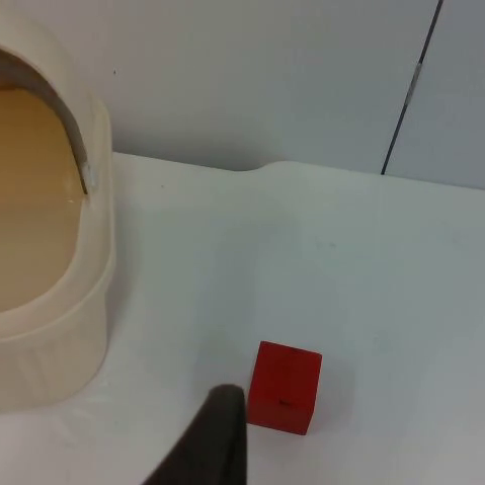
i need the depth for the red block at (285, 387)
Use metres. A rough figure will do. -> 0.46
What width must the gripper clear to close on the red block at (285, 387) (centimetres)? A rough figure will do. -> 5
